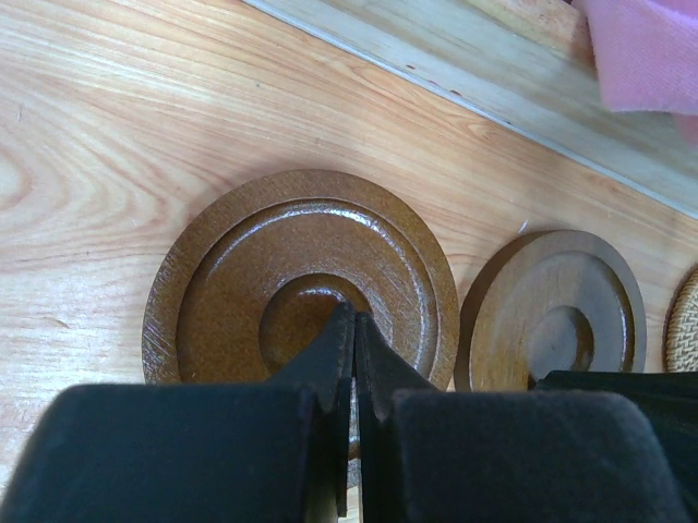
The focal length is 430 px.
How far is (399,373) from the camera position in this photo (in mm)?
88

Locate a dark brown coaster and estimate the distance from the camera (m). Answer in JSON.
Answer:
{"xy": [218, 283], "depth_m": 0.129}

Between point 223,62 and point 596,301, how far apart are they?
7.39 inches

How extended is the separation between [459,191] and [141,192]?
0.387 ft

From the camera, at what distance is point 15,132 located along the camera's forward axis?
0.379ft

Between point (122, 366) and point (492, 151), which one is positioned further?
point (492, 151)

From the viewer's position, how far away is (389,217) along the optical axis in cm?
15.0

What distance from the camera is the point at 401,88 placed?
0.163 meters

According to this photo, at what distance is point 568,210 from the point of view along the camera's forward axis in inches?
7.91

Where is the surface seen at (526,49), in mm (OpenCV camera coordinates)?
(52, -66, 128)

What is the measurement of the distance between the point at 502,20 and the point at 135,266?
0.422ft

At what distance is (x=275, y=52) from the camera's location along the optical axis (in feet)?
0.471

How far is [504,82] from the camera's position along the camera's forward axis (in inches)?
5.87

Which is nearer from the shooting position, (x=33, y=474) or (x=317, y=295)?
(x=33, y=474)

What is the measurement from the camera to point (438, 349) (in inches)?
6.30

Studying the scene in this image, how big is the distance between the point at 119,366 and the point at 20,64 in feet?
0.292

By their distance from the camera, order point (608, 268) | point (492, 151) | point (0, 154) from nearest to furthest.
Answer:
point (0, 154), point (492, 151), point (608, 268)

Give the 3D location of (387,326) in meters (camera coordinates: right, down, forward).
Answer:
(0.012, 0.022, 0.154)
